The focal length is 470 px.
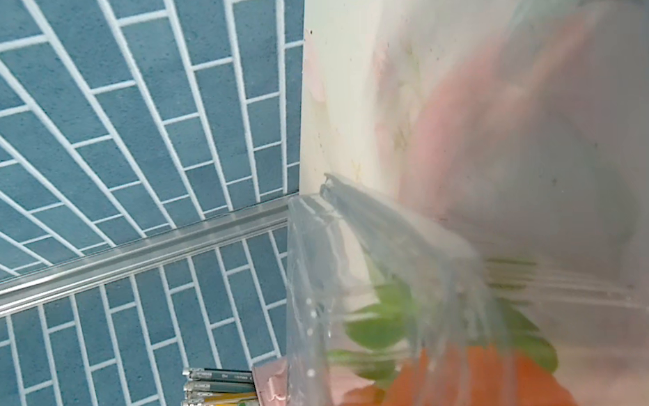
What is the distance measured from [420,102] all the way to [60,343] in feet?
2.076

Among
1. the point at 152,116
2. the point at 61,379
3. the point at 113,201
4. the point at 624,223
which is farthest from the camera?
the point at 61,379

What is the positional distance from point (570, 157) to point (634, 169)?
0.021 meters

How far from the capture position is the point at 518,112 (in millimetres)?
143

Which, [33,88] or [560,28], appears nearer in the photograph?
[560,28]

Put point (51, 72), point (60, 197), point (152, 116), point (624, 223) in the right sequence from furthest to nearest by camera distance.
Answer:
point (60, 197), point (152, 116), point (51, 72), point (624, 223)

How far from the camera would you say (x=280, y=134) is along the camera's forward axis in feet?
1.857

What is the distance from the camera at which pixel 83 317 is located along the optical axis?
65.9 cm

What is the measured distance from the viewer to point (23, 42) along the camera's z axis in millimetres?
352

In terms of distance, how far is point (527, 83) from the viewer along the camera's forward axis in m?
0.136

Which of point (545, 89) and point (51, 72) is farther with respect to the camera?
point (51, 72)

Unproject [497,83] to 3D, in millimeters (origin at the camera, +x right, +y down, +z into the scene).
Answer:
(55, -34, 150)

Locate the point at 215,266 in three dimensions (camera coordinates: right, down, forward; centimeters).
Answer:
(-15.6, 9.1, 69.6)

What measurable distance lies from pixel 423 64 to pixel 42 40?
0.287 metres

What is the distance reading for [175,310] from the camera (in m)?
0.669

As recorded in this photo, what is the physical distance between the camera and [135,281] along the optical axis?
0.682m

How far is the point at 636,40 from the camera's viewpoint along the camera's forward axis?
9.9 cm

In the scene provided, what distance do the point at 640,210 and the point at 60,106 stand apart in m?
0.429

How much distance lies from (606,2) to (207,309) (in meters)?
0.639

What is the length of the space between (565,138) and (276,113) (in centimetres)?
42.4

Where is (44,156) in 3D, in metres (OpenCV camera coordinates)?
(-0.256, -0.036, 0.460)

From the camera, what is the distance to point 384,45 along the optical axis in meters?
0.229

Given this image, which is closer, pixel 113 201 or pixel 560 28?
pixel 560 28
